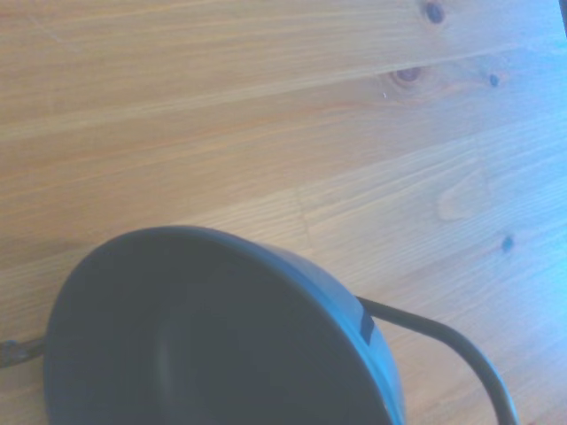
Operator: Need depth of pixel (563,339) from the camera. Roughly is fine.
Robot: 361mm
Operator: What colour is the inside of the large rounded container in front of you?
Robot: The inside of the container is dark grey.
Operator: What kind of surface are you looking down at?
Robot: It is a light wooden surface with visible grain.
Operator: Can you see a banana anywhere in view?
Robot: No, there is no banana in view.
Operator: Nearer to camera: pixel (260,243), or the bowl near (213,336)?
Robot: The bowl near (213,336)
Operator: Check whether pixel (150,57) lies at a greater depth than pixel (366,255).
Robot: No
